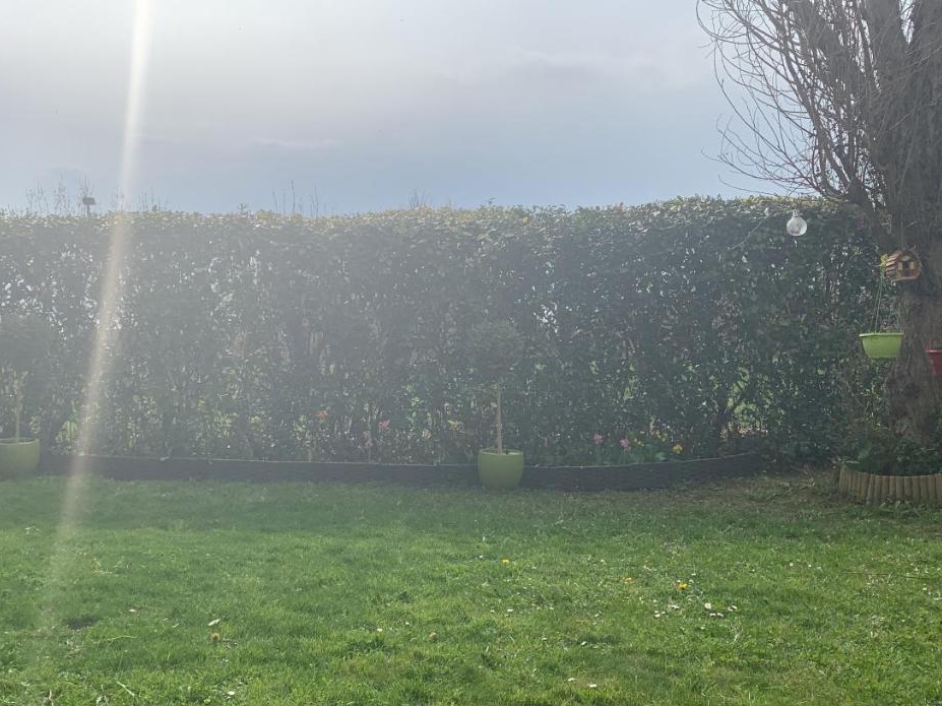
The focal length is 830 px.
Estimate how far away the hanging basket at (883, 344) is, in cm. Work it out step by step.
Opposite edges: (859, 339), (902, 339)
Physical span ≈ 33.3 cm
Apparent span = 902 - 859 = 43 px
Depth = focal length · physical span / apparent span = 830 · 33.3 / 43 = 642.8 cm
